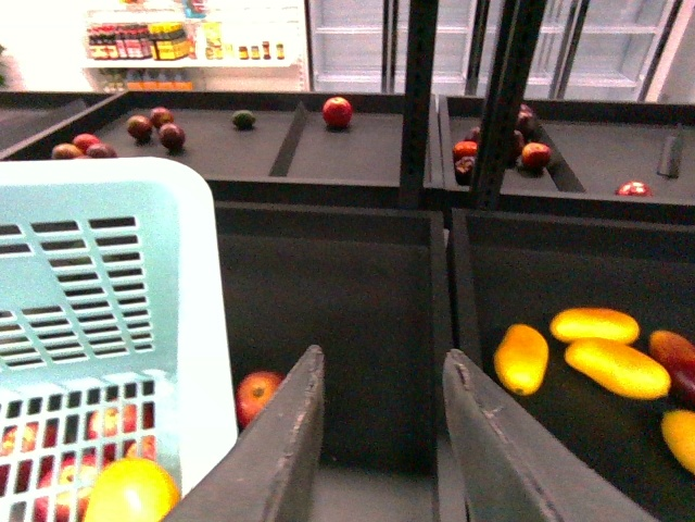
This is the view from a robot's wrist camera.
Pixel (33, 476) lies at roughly 0.309 metres from the camera.
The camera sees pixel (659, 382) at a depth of 0.542 metres.
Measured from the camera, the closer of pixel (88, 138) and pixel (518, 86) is pixel (518, 86).
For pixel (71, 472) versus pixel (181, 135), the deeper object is pixel (181, 135).
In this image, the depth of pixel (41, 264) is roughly 0.269 metres.
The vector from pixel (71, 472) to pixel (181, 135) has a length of 1.137 metres.
